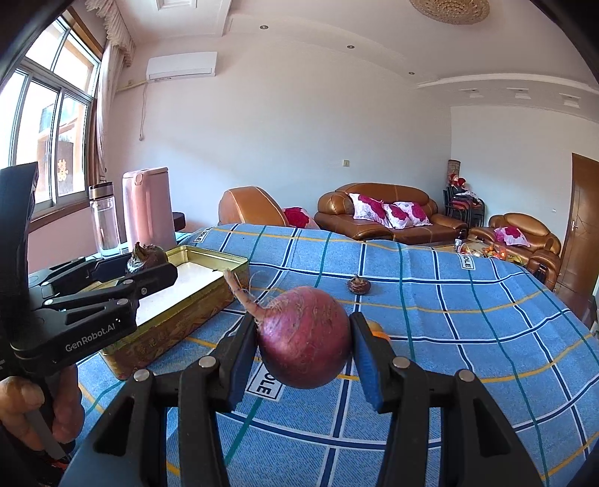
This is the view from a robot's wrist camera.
Question: Report the depth value at the surface at 208,365. (in centimetres) Roughly is fine. Number only.
Answer: 7

Question: i need the depth for the surface at 313,377
(in centimetres) Roughly is fine. Number only.
Answer: 9

Question: what's the real distance the surface at 208,365 to the surface at 327,180
(in centimetres) Roughly is fine. Number only.
Answer: 296

Question: Please report the distance between the lens and the surface at 226,180. (in centimetres) Roughly is fine. Number only.
Answer: 238

Question: I'd like the distance from the camera to the surface at 384,156. (in centimetres) Roughly is fine. Number only.
Answer: 301

Question: Need depth of the surface at 343,335 from the camera. (in centimetres) Roughly is fine. Number only.
Answer: 10

